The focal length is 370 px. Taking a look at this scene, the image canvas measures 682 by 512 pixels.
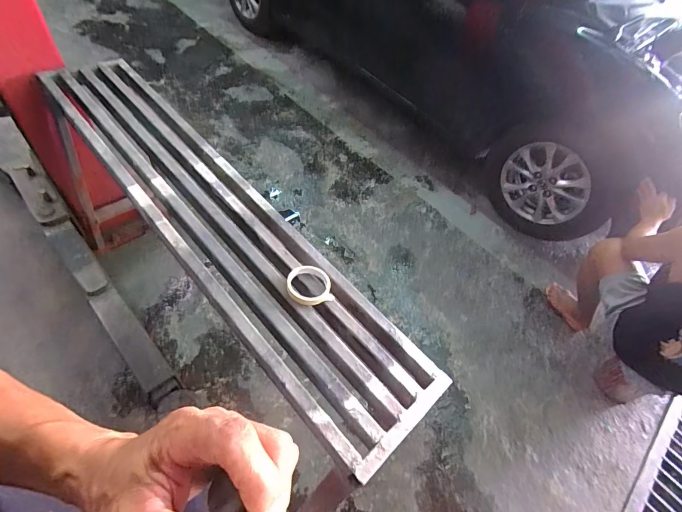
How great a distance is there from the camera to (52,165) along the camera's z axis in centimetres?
137.0

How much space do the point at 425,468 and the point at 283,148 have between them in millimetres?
1794

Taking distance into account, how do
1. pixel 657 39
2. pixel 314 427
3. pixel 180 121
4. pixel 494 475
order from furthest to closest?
pixel 657 39
pixel 494 475
pixel 180 121
pixel 314 427

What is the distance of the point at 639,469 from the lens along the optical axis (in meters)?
1.427

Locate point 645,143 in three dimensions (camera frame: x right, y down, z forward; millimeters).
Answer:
(1288, -476, 1575)

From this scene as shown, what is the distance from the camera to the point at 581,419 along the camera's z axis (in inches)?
59.25

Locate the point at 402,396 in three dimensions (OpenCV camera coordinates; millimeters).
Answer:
(114, 258, 685)

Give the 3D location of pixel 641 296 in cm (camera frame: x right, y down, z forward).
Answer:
(111.6, 15.2, 138.5)

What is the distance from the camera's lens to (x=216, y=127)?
236.2 centimetres

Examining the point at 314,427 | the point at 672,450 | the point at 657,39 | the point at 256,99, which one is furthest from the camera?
the point at 256,99

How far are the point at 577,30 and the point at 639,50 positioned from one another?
0.359 meters

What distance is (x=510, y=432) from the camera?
4.634 feet

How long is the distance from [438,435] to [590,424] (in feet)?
2.185

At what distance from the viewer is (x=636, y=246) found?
4.548 feet

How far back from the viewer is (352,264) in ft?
5.814

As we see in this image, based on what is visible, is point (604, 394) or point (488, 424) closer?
point (488, 424)

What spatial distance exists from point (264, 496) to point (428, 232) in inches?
75.83

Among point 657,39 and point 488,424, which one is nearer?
point 488,424

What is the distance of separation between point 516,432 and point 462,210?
120.2 cm

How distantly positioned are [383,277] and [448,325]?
14.20 inches

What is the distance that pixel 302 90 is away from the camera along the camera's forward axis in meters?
2.692

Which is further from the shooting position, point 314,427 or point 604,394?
point 604,394

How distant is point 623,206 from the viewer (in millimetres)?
1704
